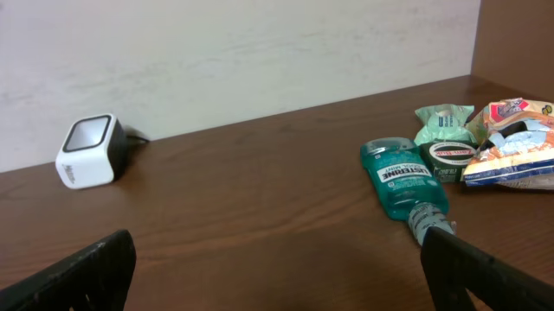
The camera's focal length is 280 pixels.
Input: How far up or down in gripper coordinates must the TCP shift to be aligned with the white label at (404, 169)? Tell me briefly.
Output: It's 85 mm down in the gripper's frame.
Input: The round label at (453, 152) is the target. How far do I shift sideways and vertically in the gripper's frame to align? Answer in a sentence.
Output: The gripper should go 233 mm to the right and 79 mm down.
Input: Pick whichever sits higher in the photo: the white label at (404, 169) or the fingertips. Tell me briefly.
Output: The white label at (404, 169) is higher in the photo.
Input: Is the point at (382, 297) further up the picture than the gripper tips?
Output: No.
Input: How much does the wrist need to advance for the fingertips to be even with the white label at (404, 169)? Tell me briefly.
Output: The white label at (404, 169): 227 mm.
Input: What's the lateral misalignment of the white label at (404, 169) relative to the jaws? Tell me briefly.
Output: 154 mm to the right, roughly.
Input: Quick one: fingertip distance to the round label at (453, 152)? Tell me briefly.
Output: Something like 362 mm.
